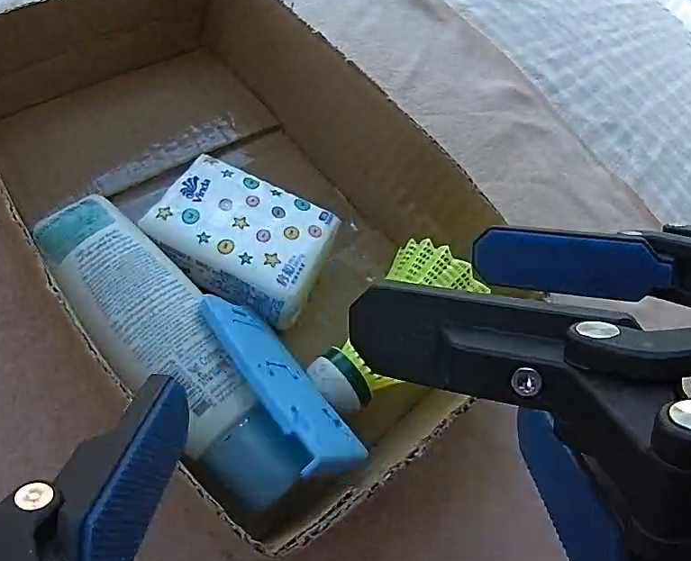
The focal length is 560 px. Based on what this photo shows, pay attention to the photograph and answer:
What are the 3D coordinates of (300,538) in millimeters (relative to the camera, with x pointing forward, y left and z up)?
(146, 13, -74)

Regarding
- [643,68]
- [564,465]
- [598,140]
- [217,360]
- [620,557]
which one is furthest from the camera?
[643,68]

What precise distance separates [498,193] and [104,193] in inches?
9.36

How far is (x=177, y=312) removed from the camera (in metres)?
0.196

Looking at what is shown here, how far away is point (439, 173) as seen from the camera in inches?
9.94

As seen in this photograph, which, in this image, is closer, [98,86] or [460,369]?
[460,369]

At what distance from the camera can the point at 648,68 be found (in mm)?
586

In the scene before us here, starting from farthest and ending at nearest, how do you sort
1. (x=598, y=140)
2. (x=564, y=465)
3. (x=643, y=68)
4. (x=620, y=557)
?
1. (x=643, y=68)
2. (x=598, y=140)
3. (x=564, y=465)
4. (x=620, y=557)

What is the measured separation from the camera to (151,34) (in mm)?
282

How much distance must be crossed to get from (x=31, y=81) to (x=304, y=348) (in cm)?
19.8

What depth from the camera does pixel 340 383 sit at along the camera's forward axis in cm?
20.9

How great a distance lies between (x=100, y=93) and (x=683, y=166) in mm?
526

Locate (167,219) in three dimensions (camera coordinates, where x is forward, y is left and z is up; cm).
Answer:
(22.0, 7.4, 2.5)

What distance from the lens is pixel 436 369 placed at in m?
0.106

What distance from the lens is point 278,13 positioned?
10.67 inches

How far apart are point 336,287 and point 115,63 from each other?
178mm

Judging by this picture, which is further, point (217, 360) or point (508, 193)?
point (508, 193)

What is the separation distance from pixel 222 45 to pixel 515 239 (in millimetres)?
241

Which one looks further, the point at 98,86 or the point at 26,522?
the point at 98,86

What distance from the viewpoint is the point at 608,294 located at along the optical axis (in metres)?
0.135

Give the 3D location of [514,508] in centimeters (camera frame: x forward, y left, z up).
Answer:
(24.0, -8.0, -11.0)

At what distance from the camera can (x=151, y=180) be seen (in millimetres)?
257

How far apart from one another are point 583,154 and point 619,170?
45 mm
